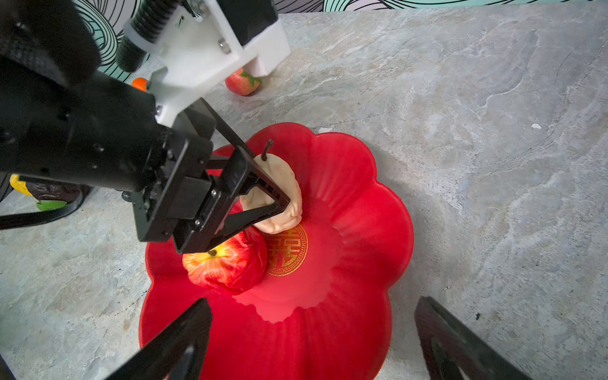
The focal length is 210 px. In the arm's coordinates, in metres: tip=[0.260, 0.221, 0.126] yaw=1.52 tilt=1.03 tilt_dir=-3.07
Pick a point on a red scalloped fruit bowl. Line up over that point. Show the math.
Red scalloped fruit bowl: pixel (309, 325)
Where the gripper would land: (335, 319)
Offset right in the picture ≈ -0.025 m
Offset up in the picture ≈ -0.004 m
Picture right, in the arm's axes = (cos(yaw), sin(yaw)) = (cos(1.52), sin(1.52)) = (0.051, 0.999)
Picture up, in the arm's axes = (-sin(yaw), cos(yaw)) = (-0.999, 0.051)
Move = offset right · picture right + offset up · picture up = -0.025 · (0.051, 0.999) + (-0.004) · (-0.999, 0.051) = (0.003, -0.025) m
Target = tip + move = (0.260, 0.221) + (0.003, -0.025) = (0.263, 0.196) m
Length of the move = √(0.003² + (-0.025)²) = 0.025 m
Lined up to begin with (within 0.02 m)? 0.025 ≥ 0.02, so no
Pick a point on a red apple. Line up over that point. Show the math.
Red apple: pixel (226, 269)
Where the gripper would land: (335, 319)
Offset right in the picture ≈ -0.087 m
Offset up in the picture ≈ 0.033 m
Picture right, in the arm's axes = (cos(yaw), sin(yaw)) = (cos(1.52), sin(1.52)) = (0.051, 0.999)
Picture up, in the arm's axes = (-sin(yaw), cos(yaw)) = (-0.999, 0.051)
Move = offset right · picture right + offset up · picture up = -0.087 · (0.051, 0.999) + 0.033 · (-0.999, 0.051) = (-0.037, -0.085) m
Target = tip + move = (0.260, 0.221) + (-0.037, -0.085) = (0.223, 0.136) m
Length of the move = √((-0.037)² + (-0.085)²) = 0.093 m
Lined up to begin with (within 0.02 m)? 0.093 ≥ 0.02, so no
